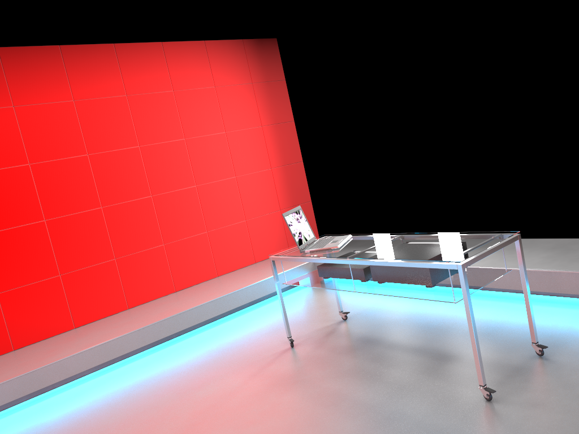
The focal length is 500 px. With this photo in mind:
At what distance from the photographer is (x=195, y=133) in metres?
5.29

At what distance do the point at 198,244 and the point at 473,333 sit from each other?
3.44 m

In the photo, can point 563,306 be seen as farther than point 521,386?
Yes

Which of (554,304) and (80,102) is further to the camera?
(80,102)

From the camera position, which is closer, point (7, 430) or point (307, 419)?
point (307, 419)

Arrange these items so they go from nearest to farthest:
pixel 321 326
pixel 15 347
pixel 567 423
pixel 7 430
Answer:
1. pixel 567 423
2. pixel 7 430
3. pixel 321 326
4. pixel 15 347

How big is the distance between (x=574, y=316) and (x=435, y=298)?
3.88 ft

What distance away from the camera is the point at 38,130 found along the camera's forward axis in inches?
172

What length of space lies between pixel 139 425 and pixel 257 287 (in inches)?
78.2

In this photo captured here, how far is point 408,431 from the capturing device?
2.28 metres

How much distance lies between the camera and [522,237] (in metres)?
4.20

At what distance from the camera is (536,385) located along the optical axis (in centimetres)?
242

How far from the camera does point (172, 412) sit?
2979 millimetres

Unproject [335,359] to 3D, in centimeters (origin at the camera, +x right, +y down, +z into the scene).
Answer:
(30, 92, 323)

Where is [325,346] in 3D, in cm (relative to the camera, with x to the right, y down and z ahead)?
(25, 90, 347)

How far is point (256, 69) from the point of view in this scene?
580 cm

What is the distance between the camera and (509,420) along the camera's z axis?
7.20 feet

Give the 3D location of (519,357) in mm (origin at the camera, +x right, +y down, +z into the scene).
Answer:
(1251, 766, 2722)

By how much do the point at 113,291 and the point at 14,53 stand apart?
2249 millimetres

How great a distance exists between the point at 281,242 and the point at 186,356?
89.9 inches

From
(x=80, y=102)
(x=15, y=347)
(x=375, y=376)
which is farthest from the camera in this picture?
(x=80, y=102)

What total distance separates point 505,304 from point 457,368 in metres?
0.99

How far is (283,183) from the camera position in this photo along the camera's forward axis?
5964 mm
